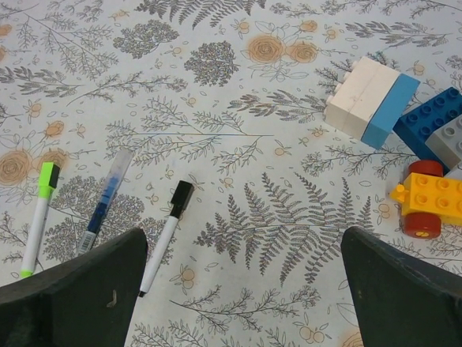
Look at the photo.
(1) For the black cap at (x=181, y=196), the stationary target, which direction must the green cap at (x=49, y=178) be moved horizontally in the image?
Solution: right
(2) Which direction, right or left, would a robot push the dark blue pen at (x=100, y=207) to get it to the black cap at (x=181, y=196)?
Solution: right
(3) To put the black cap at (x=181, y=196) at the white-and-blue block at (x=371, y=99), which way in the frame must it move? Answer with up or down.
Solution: up
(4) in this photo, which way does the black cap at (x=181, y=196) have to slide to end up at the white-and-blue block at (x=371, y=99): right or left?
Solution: right
